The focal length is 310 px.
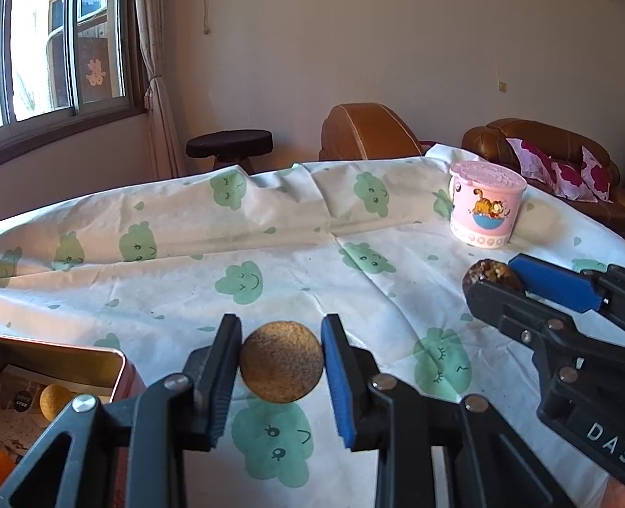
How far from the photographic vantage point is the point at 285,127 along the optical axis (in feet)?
7.40

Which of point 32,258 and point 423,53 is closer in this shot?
point 32,258

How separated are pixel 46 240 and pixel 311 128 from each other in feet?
7.33

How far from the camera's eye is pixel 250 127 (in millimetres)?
2247

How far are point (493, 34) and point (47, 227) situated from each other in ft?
9.94

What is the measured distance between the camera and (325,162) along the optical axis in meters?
0.41

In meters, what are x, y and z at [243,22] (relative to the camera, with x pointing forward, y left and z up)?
(1.820, 0.471, 1.738)

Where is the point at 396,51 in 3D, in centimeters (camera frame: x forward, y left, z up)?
(195.3, -68.1, 152.7)

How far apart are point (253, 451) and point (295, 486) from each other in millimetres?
31

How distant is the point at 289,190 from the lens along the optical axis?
357 mm

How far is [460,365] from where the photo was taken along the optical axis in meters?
0.19

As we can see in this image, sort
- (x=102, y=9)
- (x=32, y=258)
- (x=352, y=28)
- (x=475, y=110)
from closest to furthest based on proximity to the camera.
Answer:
(x=32, y=258)
(x=102, y=9)
(x=352, y=28)
(x=475, y=110)

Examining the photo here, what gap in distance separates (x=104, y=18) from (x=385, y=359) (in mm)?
2454

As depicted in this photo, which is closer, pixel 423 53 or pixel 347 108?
pixel 347 108

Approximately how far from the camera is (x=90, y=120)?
126.4 cm

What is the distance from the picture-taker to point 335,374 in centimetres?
9.0

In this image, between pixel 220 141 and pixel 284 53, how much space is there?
873 mm

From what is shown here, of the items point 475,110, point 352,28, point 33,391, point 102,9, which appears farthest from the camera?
point 475,110

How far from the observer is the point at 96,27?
1.24 m

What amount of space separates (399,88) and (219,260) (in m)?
2.34

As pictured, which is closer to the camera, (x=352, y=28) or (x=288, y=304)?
(x=288, y=304)

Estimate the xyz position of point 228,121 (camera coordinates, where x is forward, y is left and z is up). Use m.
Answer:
(2.214, 0.639, 1.041)

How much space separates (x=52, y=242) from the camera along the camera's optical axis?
0.27 m
